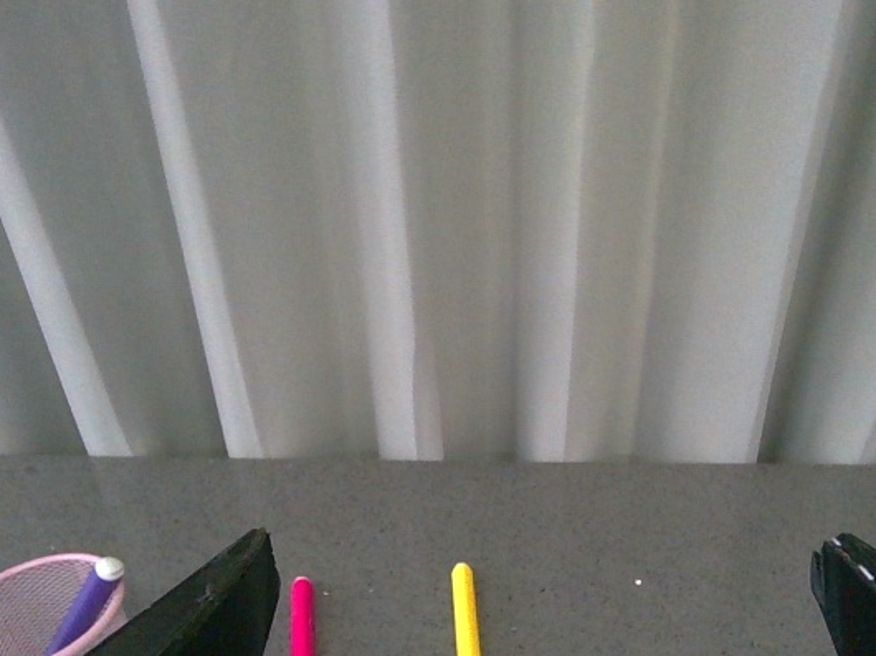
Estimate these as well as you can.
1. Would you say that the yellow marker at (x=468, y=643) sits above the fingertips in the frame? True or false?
False.
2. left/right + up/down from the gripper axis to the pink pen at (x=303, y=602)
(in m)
The gripper should go 0.139m left and 0.295m down.
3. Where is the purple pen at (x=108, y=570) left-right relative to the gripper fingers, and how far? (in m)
Approximately 0.222m left.
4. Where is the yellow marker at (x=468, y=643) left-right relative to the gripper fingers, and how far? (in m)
Approximately 0.018m left.
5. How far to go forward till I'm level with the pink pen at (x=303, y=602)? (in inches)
Roughly 10.5in.
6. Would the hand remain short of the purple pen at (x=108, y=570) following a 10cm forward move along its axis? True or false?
true
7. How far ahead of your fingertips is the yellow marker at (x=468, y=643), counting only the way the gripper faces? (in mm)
228mm from the fingertips.
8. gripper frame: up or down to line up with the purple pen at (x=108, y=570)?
Move the gripper down.
